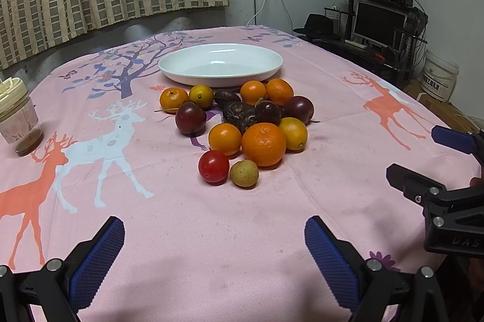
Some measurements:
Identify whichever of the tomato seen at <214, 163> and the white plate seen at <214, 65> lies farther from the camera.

the white plate

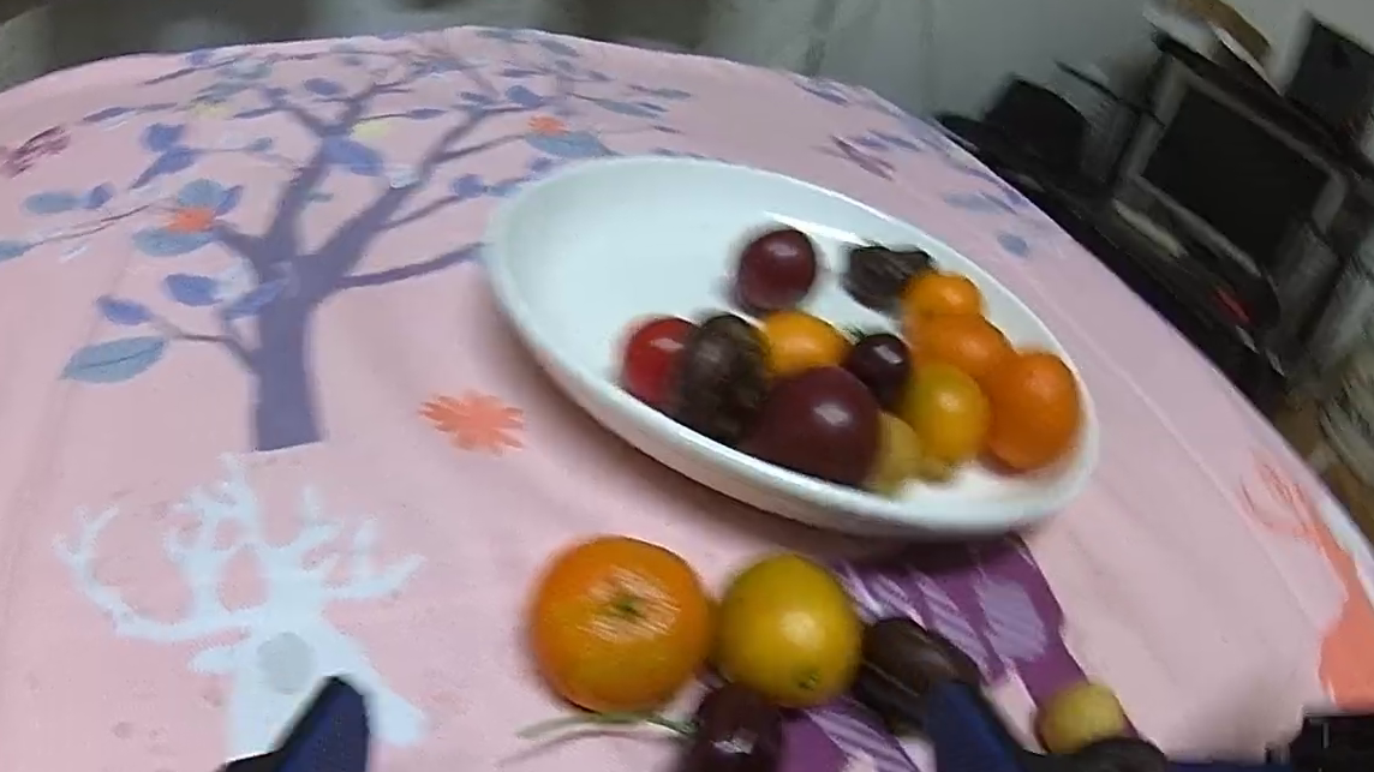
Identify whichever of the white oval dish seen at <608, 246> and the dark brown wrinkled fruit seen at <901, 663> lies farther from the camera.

the white oval dish

